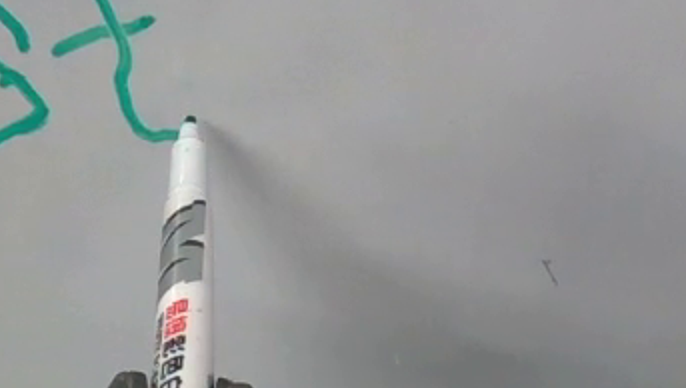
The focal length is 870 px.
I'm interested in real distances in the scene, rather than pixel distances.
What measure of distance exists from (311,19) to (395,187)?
0.052 meters

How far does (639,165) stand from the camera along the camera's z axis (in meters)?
0.241

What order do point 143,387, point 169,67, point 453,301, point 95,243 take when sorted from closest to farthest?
point 143,387 < point 169,67 < point 95,243 < point 453,301

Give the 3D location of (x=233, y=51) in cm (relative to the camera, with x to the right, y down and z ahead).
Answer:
(-2.6, -3.3, 20.3)

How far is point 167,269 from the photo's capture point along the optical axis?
15.3cm

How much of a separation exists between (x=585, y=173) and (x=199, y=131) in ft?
0.345

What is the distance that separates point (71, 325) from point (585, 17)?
0.154 meters

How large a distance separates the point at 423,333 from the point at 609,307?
0.183 ft

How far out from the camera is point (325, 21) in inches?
8.01

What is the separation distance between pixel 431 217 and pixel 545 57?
5.0cm

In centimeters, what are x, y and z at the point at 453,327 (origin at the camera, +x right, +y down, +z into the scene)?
(3.2, 4.0, 26.3)

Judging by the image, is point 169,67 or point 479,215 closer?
point 169,67

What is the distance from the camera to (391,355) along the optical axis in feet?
0.867

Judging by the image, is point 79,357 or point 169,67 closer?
point 169,67

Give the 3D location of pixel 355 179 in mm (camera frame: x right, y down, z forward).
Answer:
(3, -3, 228)

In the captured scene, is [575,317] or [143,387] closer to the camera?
[143,387]

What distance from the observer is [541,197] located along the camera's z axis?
24.2 centimetres

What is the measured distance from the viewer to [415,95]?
0.715ft

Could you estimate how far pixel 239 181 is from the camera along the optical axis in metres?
0.222

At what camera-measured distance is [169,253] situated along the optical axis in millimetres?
157

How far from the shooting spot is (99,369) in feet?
0.810

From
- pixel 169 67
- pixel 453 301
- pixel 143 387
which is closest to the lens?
pixel 143 387

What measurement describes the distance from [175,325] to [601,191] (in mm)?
143
